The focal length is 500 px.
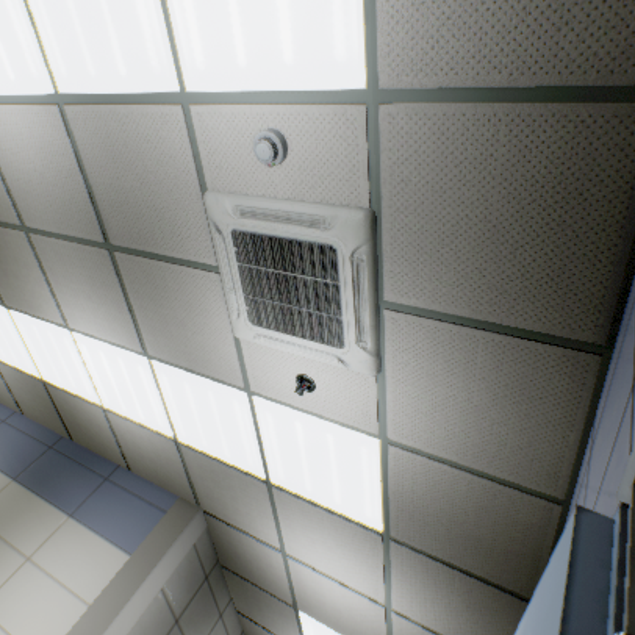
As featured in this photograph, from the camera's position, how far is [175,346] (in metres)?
3.69

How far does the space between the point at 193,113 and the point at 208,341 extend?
1583 mm

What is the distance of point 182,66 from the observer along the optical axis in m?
2.29

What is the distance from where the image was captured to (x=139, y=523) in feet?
16.6

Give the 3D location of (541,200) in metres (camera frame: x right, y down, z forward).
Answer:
(0.83, -0.44, 1.91)

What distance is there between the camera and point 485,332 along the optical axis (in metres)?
2.35

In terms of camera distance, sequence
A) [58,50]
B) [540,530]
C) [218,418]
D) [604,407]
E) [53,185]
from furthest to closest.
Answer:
[218,418]
[53,185]
[540,530]
[58,50]
[604,407]

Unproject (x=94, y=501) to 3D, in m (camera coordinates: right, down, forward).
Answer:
(-2.39, 1.94, 5.30)

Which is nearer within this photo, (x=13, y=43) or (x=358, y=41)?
(x=358, y=41)

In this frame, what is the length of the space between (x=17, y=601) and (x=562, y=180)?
17.7 ft

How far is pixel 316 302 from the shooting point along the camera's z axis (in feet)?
8.76

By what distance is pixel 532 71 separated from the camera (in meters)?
1.68

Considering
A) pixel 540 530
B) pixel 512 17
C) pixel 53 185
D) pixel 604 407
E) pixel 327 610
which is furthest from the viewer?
pixel 327 610

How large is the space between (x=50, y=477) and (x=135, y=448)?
4.31 feet

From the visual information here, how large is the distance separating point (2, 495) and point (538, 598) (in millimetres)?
6029

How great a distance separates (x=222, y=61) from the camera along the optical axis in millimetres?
2176

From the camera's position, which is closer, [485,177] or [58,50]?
[485,177]

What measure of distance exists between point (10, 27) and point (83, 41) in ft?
2.00

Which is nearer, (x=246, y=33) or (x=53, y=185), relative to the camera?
(x=246, y=33)

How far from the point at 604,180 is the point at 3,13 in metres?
3.17

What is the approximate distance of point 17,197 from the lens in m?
3.61

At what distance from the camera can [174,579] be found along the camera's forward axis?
5.00 metres

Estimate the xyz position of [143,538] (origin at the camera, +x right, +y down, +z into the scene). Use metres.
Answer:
(-1.72, 2.14, 4.92)
